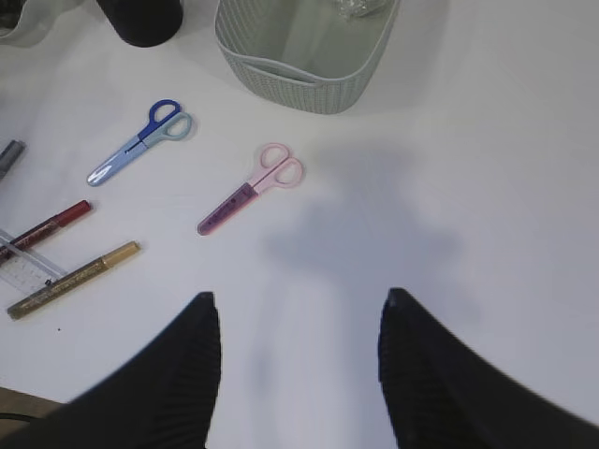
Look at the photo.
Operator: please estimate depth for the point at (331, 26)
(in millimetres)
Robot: approximately 515 millimetres
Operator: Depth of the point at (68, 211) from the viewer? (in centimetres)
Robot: approximately 45.6 centimetres
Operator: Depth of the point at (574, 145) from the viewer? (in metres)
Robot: approximately 0.463 metres
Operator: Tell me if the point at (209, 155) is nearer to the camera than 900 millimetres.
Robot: yes
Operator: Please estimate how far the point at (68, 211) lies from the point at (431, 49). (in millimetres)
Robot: approximately 414 millimetres
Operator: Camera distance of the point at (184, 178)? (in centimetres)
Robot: approximately 47.4 centimetres
